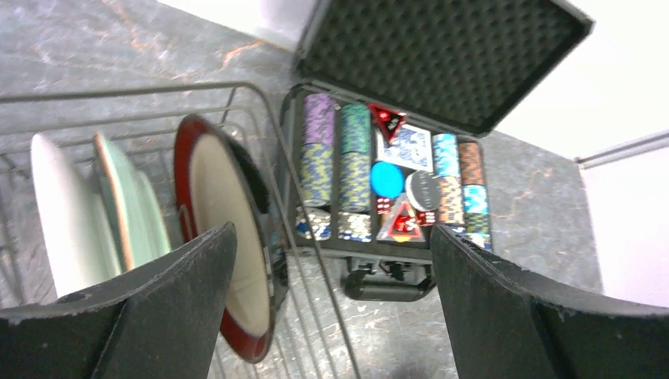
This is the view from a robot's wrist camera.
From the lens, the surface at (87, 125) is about 35.2 cm away.
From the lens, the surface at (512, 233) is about 62.5 cm away.
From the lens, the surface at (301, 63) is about 41.3 cm away.
